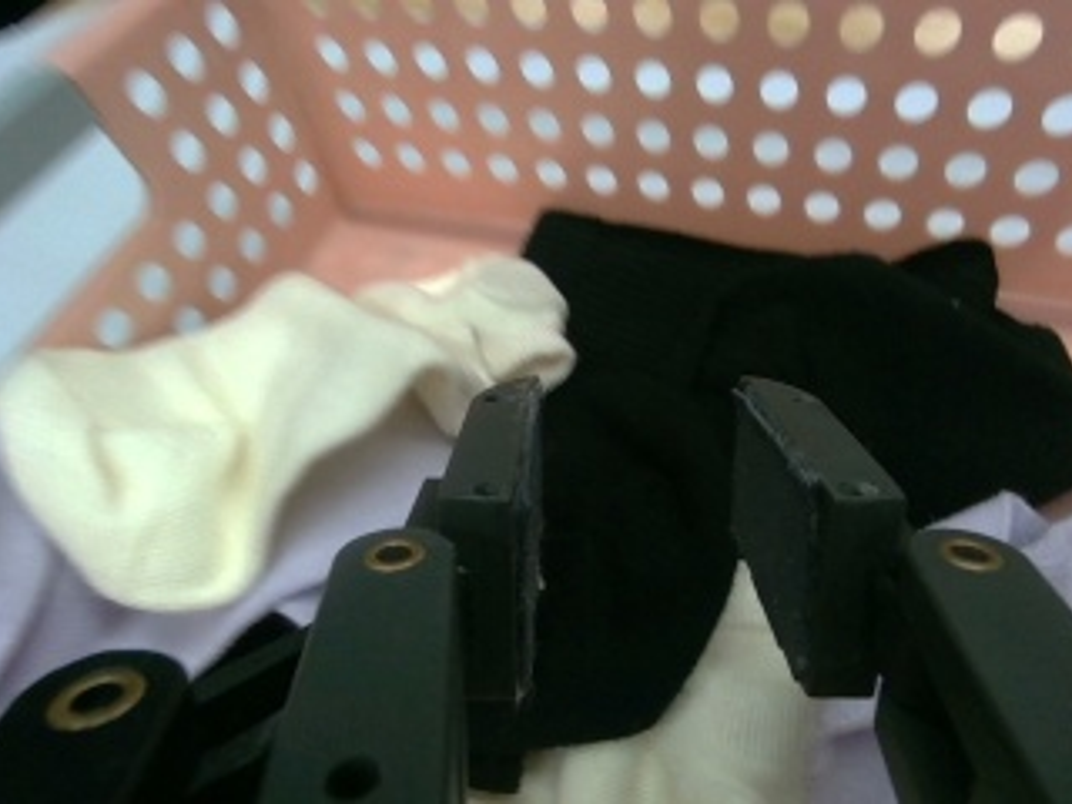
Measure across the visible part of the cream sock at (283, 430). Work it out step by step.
Real size ~ 10.7 cm
Opposite edges: (30, 509), (564, 343)
Apparent size = sqrt((564 - 30)**2 + (509 - 343)**2) = 559 px
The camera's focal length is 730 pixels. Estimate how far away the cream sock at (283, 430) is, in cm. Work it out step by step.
Depth = focal length * real size / apparent size = 730 * 10.7 / 559 = 14.0 cm
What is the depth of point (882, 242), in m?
0.189
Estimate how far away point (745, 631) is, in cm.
13.9
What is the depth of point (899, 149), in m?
0.168
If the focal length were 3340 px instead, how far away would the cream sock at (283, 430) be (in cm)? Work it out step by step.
Depth = focal length * real size / apparent size = 3340 * 10.7 / 559 = 63.9 cm
